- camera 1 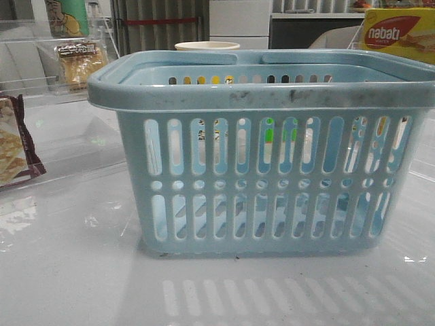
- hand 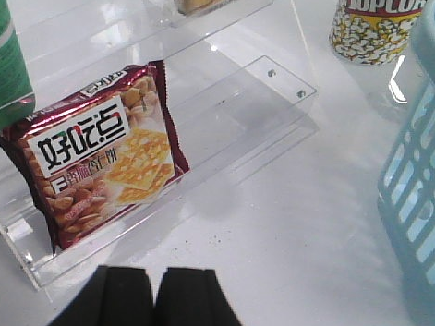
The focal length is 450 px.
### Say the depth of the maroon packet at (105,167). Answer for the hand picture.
14.8 in.

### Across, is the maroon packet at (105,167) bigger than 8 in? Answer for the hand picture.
No.

